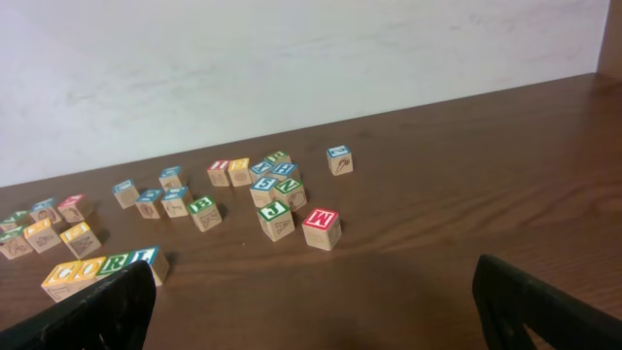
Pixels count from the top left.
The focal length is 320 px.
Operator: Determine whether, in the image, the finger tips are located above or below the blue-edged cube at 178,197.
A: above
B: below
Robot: B: below
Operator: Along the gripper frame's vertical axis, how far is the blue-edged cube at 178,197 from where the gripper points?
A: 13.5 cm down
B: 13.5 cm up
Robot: A: 13.5 cm down
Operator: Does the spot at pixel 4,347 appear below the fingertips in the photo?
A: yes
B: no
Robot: A: yes
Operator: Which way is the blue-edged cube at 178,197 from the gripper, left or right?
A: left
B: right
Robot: A: left
